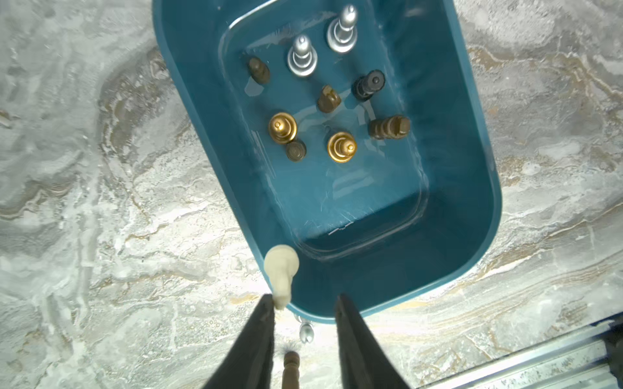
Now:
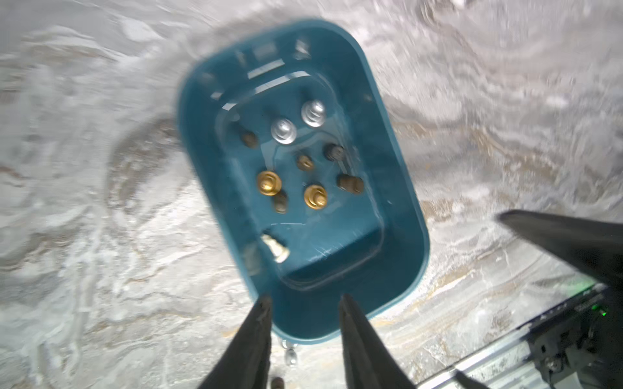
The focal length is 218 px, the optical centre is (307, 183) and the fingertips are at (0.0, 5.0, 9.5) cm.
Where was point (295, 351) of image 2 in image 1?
[312, 327]
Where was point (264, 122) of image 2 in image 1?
[277, 46]
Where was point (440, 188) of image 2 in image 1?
[508, 141]
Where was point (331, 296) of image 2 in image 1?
[355, 269]
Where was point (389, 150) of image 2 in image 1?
[455, 85]
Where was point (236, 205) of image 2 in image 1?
[240, 154]
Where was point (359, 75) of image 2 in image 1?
out of view
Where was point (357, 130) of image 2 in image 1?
[401, 56]
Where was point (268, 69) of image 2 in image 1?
out of view
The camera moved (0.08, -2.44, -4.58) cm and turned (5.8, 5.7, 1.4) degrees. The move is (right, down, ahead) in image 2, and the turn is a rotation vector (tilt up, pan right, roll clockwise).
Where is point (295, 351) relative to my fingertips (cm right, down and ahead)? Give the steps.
Match in image 1: (312, 327)
Lens distortion: small
Without the rotation = (312, 327) rotated by (-5.8, -5.7, -1.4) degrees = (294, 362)
Disparity in y = 362 - 351 = 11 px
Pixels from centre = 362 - 183 = 179 px
Depth = (focal length * move down - pixels from centre * move ahead) / disparity = (218 * (-2.44) - 179 * (-4.58)) / 11 = (-531.92 - (-819.82)) / 11 = 287.9 / 11 = 26.2 cm
Right of the camera ~ -1.4 cm
Down from the camera ~ 19.0 cm
From the fingertips = (right, down, depth) - fingertips = (-1.4, 19.0, 26.2) - (0.0, 5.0, 9.5) = (-1.4, 14.0, 16.7) cm
Would the fingertips close on that exact spot? no
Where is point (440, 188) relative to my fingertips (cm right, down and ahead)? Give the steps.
Match in image 1: (508, 141)
Lens distortion: small
Without the rotation = (508, 141) rotated by (-5.8, -5.7, -1.4) degrees = (468, 162)
Disparity in x = 468 - 440 = 28 px
Pixels from centre = 468 - 307 = 161 px
Depth = (focal length * move right - pixels from centre * move ahead) / disparity = (218 * 0.08 - 161 * (-4.58)) / 28 = (17.44 - (-737.38)) / 28 = 754.82 / 28 = 27.0 cm
Right of the camera = (x - centre x) * depth / focal length = (440 - 307) * 27.0 / 218 = 16.5 cm
Down from the camera = (y - centre y) * depth / focal length = (188 - 183) * 27.0 / 218 = 0.6 cm
From the fingertips = (right, down, depth) - fingertips = (16.5, 0.6, 27.0) - (0.0, 5.0, 9.5) = (16.5, -4.4, 17.5) cm
Would the fingertips close on that exact spot? no
